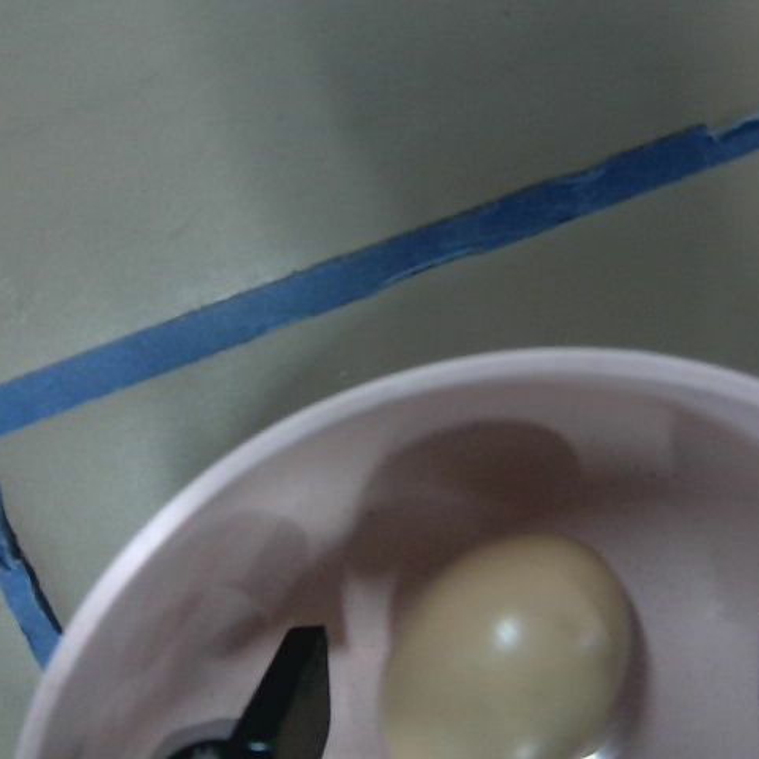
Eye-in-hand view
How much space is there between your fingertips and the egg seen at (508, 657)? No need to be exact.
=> Distance is 2 centimeters.
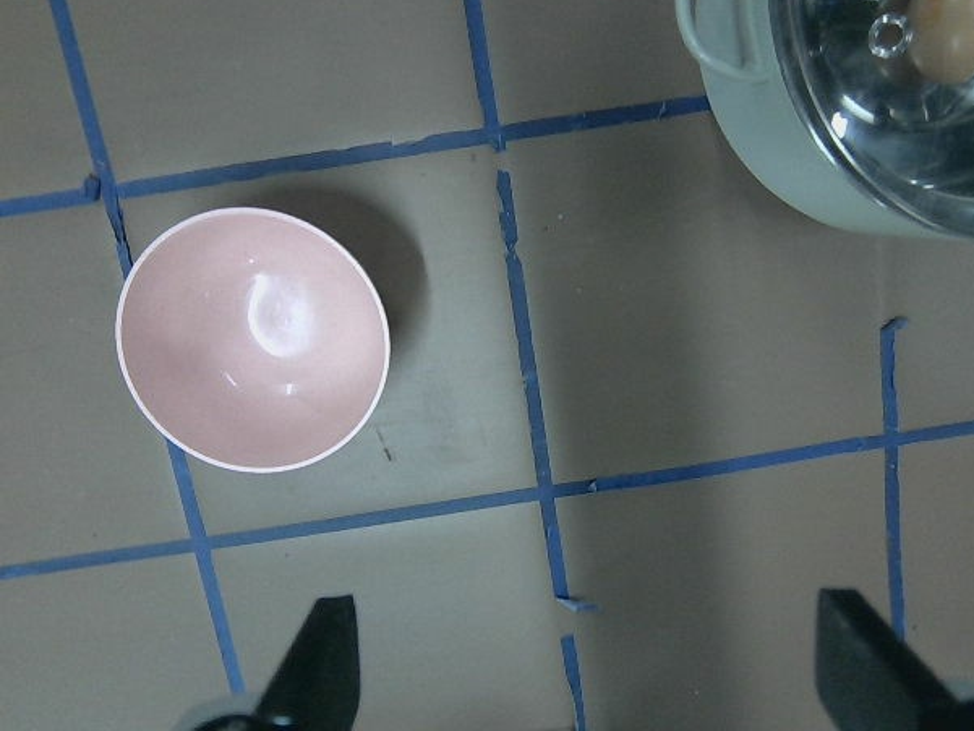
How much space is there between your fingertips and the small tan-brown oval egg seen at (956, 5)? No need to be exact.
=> Distance is 37 centimeters.
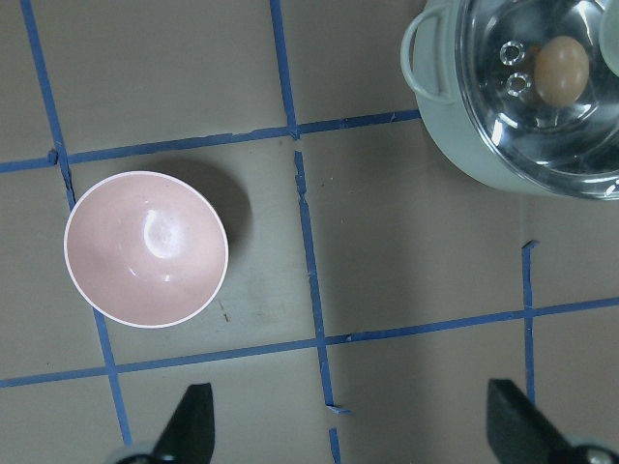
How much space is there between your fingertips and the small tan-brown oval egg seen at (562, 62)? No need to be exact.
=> Distance is 36 centimeters.
